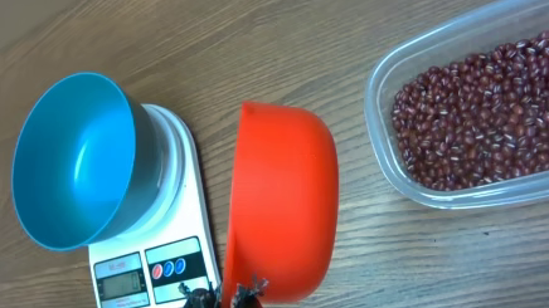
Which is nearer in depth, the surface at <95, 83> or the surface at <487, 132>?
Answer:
The surface at <487, 132>
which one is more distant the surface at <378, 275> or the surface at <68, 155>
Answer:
The surface at <68, 155>
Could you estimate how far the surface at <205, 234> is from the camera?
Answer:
15.0 inches
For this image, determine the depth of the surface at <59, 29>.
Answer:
22.4 inches
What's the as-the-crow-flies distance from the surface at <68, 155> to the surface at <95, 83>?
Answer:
4.0 inches
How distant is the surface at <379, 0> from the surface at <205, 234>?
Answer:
10.5 inches
